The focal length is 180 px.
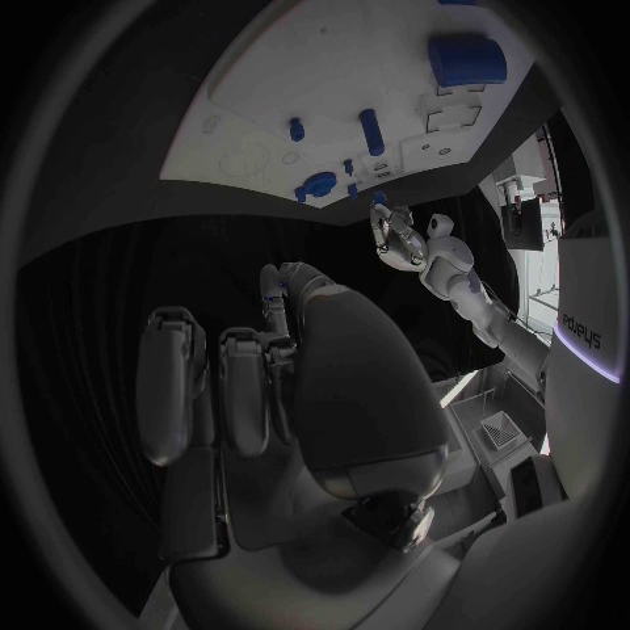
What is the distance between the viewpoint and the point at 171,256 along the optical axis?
58.7 centimetres

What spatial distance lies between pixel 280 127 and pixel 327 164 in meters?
0.13

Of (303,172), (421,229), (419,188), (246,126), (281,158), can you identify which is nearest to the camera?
(246,126)

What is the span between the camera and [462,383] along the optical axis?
146.5cm

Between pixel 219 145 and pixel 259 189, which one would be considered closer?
pixel 219 145

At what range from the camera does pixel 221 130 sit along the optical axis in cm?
12.0

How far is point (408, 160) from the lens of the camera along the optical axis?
0.797ft

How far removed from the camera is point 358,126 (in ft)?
0.48

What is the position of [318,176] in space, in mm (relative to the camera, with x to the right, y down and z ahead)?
(12, -186, 262)

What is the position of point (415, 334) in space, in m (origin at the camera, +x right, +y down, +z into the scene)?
(0.716, 0.110, 1.081)

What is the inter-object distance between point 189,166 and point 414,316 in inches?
48.62

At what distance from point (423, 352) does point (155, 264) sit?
1615 millimetres

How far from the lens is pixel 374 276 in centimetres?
102.9

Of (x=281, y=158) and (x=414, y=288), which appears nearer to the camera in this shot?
(x=281, y=158)

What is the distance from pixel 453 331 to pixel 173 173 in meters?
1.48

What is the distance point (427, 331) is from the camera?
105.8 centimetres

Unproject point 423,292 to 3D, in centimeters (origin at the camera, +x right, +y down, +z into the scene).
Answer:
(72.5, -11.4, 99.8)

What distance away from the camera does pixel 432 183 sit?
14.77 inches

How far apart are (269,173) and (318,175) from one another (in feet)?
0.28

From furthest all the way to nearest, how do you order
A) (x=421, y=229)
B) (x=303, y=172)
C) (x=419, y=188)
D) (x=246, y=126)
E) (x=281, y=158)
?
(x=421, y=229) → (x=419, y=188) → (x=303, y=172) → (x=281, y=158) → (x=246, y=126)

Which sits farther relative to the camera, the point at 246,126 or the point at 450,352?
the point at 450,352

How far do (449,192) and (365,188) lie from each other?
1.285ft

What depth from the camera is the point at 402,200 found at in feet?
1.75
